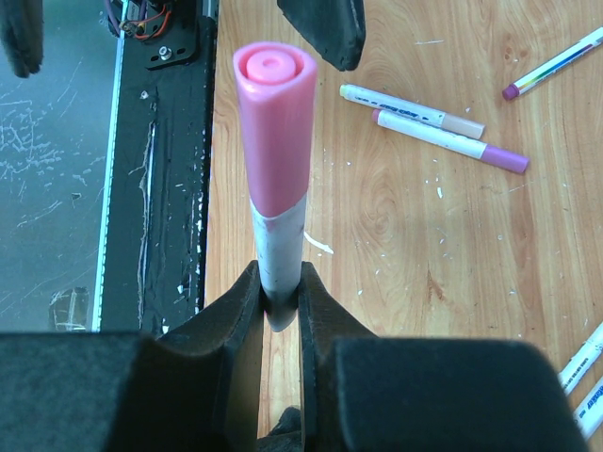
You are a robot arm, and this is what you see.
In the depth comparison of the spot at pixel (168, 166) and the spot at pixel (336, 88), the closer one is the spot at pixel (336, 88).
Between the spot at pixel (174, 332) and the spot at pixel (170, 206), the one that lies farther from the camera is the spot at pixel (170, 206).
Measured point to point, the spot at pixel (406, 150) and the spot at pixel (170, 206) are 23.5 cm apart.
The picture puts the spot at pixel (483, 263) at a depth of 26.7 cm.
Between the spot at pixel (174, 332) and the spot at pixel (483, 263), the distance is 24.9 cm.
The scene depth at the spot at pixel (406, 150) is 30.1 cm.
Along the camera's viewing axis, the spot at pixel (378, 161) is 30.7 cm out.
